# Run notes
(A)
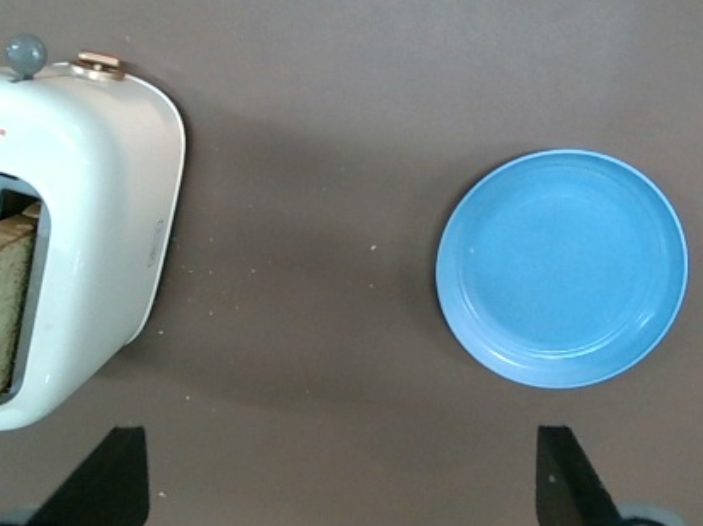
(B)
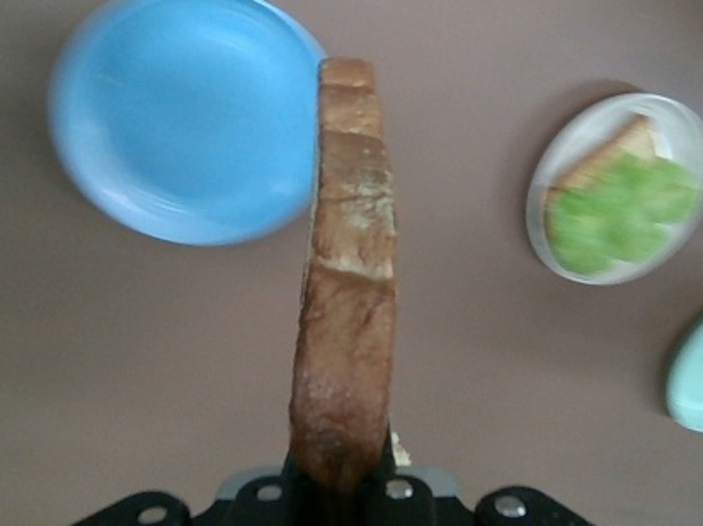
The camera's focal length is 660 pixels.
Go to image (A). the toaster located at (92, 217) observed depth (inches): 15.4
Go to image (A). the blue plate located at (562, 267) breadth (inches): 7.9
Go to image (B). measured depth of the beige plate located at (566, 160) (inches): 24.8
